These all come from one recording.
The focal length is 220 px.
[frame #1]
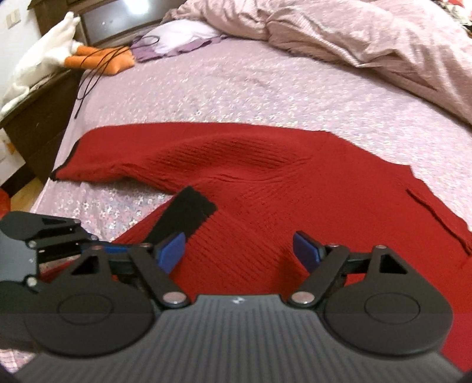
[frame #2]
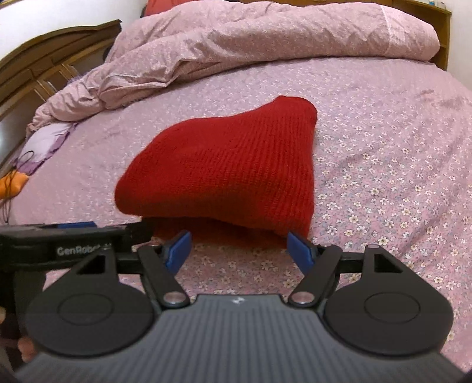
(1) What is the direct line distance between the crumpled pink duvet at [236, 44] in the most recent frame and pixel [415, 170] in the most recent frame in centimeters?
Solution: 62.6 centimeters.
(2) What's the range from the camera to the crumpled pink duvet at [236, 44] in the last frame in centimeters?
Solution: 61.4 centimeters.
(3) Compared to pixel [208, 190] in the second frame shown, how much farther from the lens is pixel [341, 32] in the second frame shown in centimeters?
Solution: 36.0 centimeters.
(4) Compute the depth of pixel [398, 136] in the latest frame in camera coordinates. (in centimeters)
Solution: 29.2 centimeters.
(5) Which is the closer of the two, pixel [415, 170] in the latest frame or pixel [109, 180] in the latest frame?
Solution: Pixel [415, 170] in the latest frame.
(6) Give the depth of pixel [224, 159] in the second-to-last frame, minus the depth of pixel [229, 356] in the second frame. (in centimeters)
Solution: 20.6 centimeters.
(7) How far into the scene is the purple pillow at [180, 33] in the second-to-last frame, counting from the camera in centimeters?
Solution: 68.7 centimeters.
